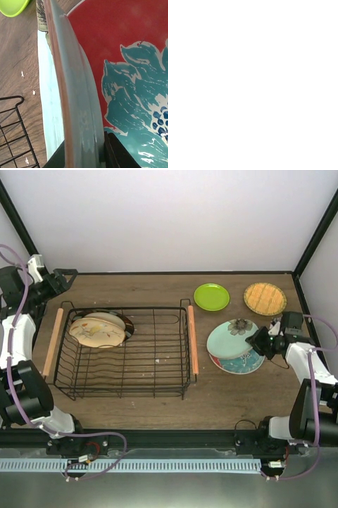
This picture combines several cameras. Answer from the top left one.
Relative to the end effector, the teal flower near (158,64) falls on the right.
The up/down move of the end effector in its own frame that lines it up with the teal flower near (158,64) is 24 mm up.
The forward offset of the teal flower near (158,64) from the gripper's fingertips along the approach axis is 64 mm.
